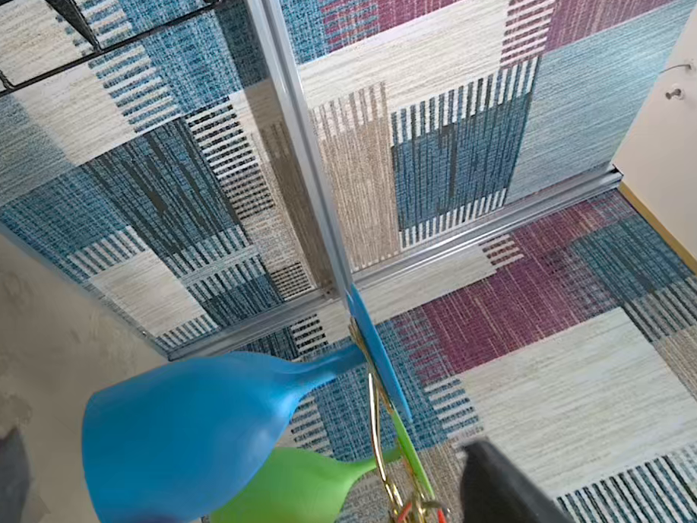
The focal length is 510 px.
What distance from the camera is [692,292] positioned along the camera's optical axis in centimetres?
103.0

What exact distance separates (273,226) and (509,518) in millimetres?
772

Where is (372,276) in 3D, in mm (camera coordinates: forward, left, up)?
(1087, -36, -22)

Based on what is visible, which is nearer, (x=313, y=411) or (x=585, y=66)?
(x=585, y=66)

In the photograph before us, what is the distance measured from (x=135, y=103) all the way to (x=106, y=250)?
266 millimetres

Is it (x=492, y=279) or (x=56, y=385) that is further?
(x=492, y=279)

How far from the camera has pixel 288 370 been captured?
306 millimetres

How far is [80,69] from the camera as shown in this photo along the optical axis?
0.47 meters

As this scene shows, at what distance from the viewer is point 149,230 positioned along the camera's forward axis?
72.4 centimetres

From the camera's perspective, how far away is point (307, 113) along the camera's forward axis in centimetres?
57.9

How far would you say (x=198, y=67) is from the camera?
53.1cm

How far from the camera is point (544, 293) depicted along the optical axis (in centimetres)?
105.7

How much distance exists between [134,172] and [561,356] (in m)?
0.78

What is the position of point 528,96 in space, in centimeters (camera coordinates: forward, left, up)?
(80.4, -26.0, 23.5)

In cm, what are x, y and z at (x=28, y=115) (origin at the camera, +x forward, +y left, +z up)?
(48.2, 34.6, 14.5)

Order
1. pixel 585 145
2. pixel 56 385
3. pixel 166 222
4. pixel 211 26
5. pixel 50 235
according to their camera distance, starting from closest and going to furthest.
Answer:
1. pixel 211 26
2. pixel 56 385
3. pixel 50 235
4. pixel 166 222
5. pixel 585 145

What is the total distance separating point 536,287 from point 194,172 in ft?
2.27

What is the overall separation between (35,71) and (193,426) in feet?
1.28

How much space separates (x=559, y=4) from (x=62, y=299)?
28.77 inches

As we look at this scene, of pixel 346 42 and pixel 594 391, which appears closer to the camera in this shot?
pixel 346 42

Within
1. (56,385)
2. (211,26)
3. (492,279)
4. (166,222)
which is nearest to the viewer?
(211,26)

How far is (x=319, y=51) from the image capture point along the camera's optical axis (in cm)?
57.7

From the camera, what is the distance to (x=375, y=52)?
2.011 ft
